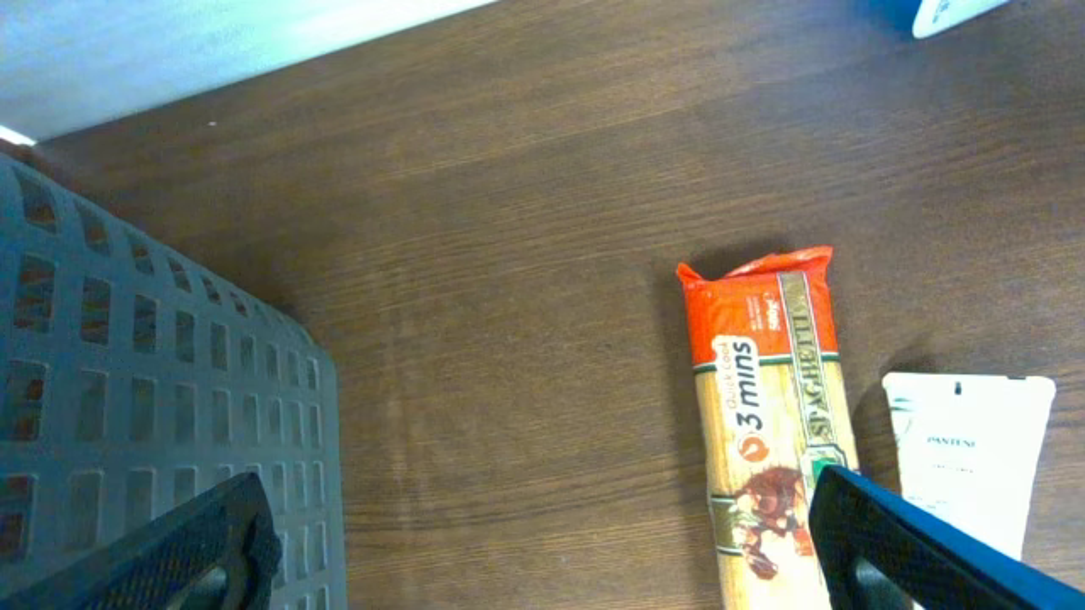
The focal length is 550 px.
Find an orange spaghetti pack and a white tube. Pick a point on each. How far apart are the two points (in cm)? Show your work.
Orange spaghetti pack: at (763, 331), depth ≈ 32.5 cm
White tube: at (970, 417), depth ≈ 29.2 cm
Difference in the image plane ≈ 10.9 cm
Depth difference = 32.5 - 29.2 = 3.3 cm
Straight-line distance = sqrt(difference in the image plane^2 + depth difference^2) = sqrt(10.9^2 + 3.3^2) = 11.4 cm
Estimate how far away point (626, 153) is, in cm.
41.2
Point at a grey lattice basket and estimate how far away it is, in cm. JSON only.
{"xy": [172, 380], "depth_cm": 23.2}
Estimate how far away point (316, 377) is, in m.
0.370
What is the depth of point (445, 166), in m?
0.441
